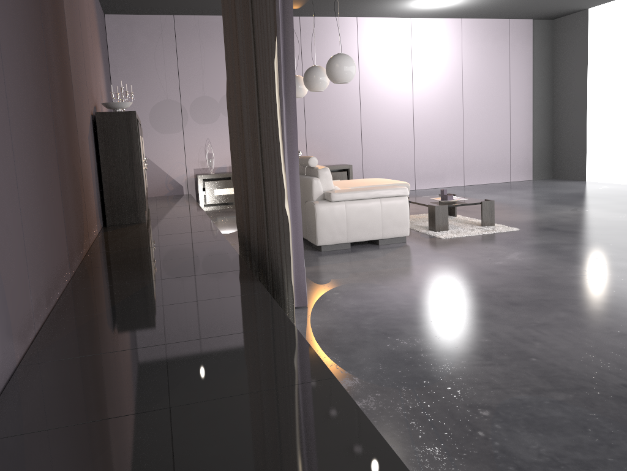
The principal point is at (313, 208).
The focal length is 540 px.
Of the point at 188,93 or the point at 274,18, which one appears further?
the point at 188,93

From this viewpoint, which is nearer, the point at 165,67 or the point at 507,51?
the point at 165,67

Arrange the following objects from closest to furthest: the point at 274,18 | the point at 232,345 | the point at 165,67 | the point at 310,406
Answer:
the point at 310,406 → the point at 232,345 → the point at 274,18 → the point at 165,67

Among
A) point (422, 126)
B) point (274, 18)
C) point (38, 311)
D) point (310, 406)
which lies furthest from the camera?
point (422, 126)

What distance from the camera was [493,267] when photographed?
13.4 ft

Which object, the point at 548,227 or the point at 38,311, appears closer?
the point at 38,311

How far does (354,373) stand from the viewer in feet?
7.85

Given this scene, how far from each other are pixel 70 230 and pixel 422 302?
219 cm

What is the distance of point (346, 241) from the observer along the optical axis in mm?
4986

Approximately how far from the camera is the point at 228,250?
372 centimetres

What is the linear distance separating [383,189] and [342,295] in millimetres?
1723

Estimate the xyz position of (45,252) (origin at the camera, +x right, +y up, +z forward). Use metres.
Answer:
(-1.25, -0.21, 2.53)

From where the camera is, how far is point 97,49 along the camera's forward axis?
6299mm

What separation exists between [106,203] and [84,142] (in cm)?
94

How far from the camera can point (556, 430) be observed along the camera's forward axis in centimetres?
186

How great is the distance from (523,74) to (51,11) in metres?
8.90

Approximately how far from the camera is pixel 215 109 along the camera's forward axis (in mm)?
8642

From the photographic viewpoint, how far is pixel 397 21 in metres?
9.35

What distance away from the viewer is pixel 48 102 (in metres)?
2.94

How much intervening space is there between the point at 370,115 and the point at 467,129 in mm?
1925

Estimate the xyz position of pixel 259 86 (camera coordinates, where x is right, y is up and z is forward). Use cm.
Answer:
(-32, 71, 316)

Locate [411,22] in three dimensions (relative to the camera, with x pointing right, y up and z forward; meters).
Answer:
(1.71, 3.23, 9.42)

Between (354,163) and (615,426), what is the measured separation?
770 cm
